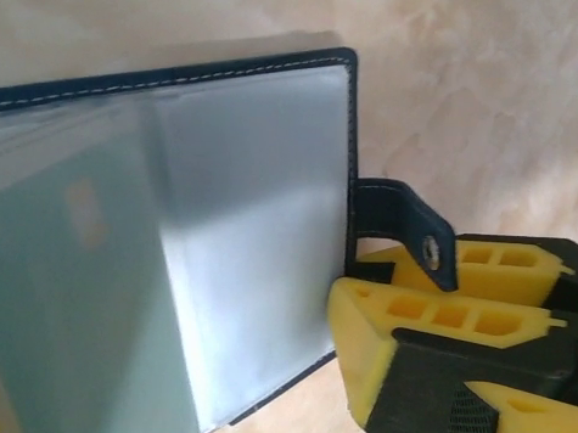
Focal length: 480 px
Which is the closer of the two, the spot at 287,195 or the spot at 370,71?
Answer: The spot at 287,195
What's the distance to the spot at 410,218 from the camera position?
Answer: 0.139 meters
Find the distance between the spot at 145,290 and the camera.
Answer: 0.097 meters
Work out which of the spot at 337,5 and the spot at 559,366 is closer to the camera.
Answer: The spot at 559,366
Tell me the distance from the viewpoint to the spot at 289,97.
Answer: 0.124 meters
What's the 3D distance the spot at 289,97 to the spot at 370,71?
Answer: 0.043 meters
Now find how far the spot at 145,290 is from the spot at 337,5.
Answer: 0.097 meters
